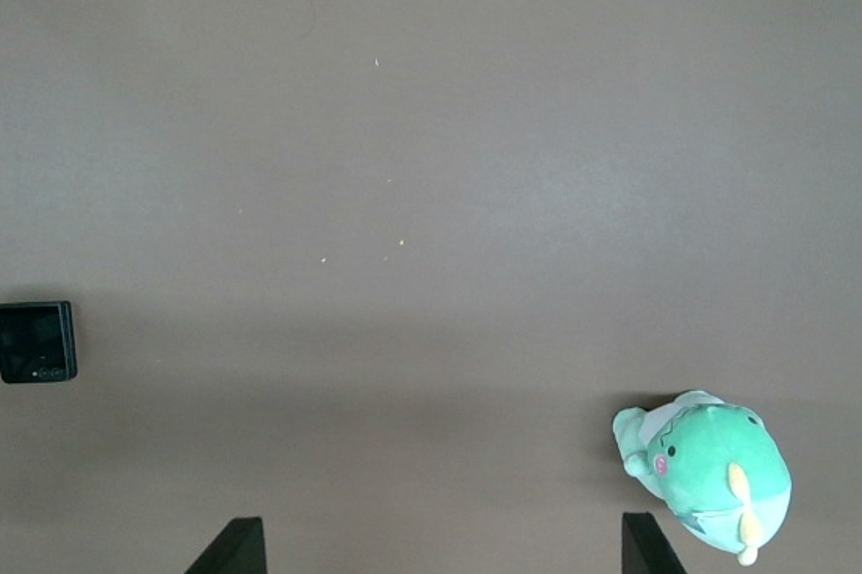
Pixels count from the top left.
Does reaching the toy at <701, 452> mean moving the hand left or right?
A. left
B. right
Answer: B. right
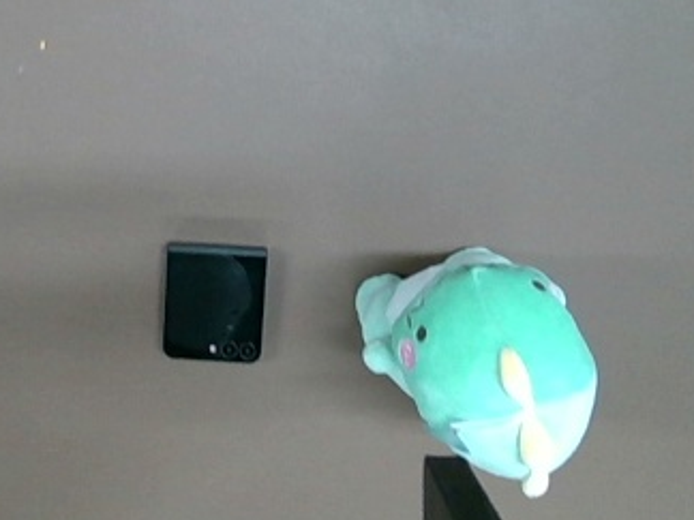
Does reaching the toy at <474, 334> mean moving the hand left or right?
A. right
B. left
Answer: A. right
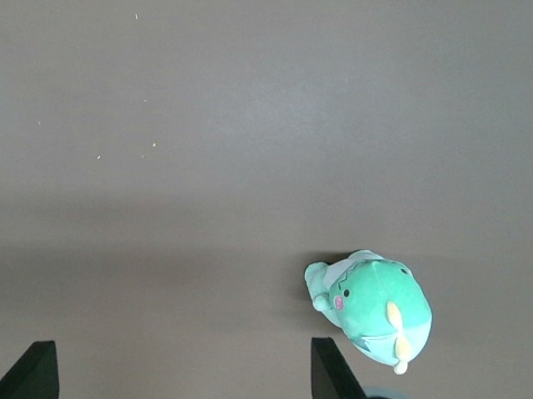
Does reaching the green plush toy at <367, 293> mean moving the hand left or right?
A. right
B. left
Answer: A. right
